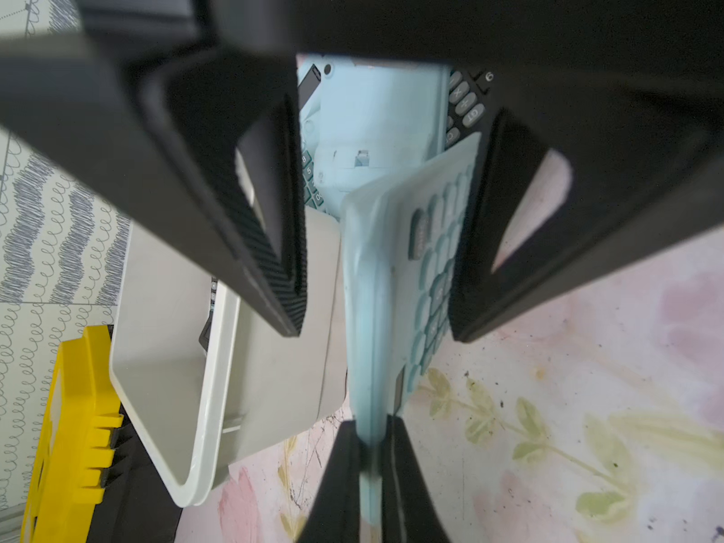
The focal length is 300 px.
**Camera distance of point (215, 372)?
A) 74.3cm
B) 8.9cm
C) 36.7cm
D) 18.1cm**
D

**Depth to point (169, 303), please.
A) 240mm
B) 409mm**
B

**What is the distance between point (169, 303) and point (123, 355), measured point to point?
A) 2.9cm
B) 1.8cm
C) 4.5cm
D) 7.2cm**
D

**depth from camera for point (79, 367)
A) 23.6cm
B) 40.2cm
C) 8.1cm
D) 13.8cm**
B

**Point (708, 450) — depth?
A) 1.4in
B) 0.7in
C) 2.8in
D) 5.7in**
D

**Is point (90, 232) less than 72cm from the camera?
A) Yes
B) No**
A

